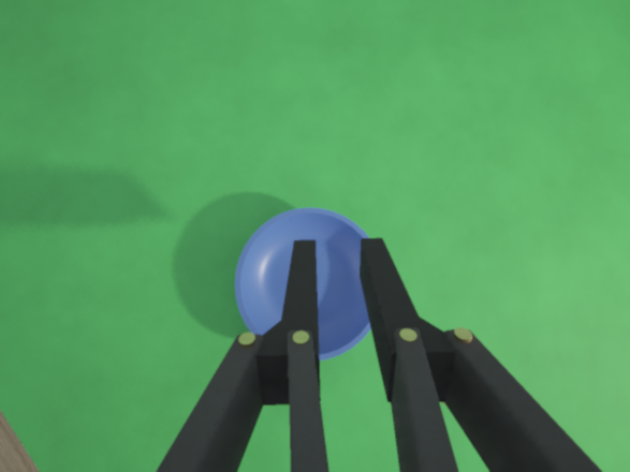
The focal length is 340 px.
How far must the end effector move forward until its tips are level with the bowl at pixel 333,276, in inches?
1.5
How long is a straight line from the fingertips to the spot at pixel 606,29, in inches?
11.3
Is the spot at pixel 146,0 less than 4.6 inches away from the gripper tips or not? (Y/N)
N
you need to point at the bowl - up or down in your camera picture?
down
